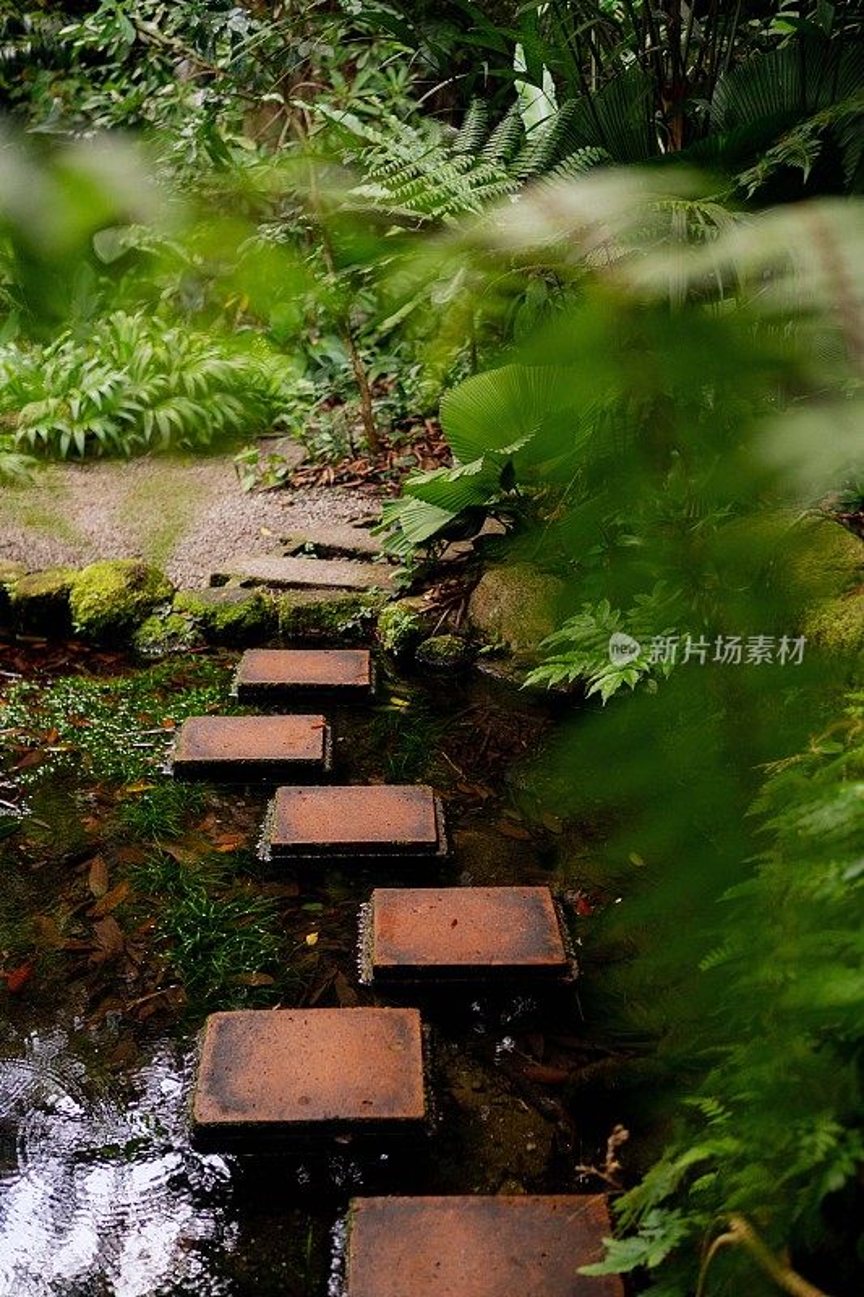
1. Before I go further, how long is the gray rock at (307, 573)? A rough figure will do.
0.5 m.
2. What would the mossy rock at (328, 615) measure tip to tip? A rough figure will do.
0.3 m.
3. Compute the real length of the stepping stone at (308, 1075). A rough figure will do.
0.4 m.
4. Which would the camera see as farther away: the aquatic plant at (216, 931) or the mossy rock at (328, 615)?
The mossy rock.
